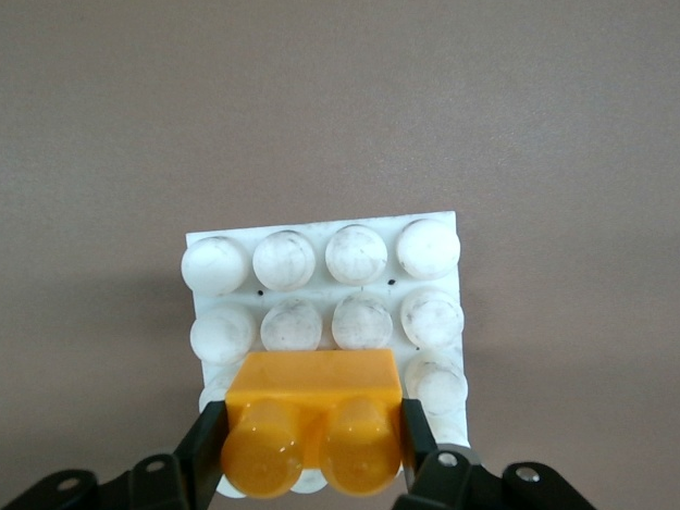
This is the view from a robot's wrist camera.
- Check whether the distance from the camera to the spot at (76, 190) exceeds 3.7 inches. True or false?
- True
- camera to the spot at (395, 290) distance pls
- 0.193 meters
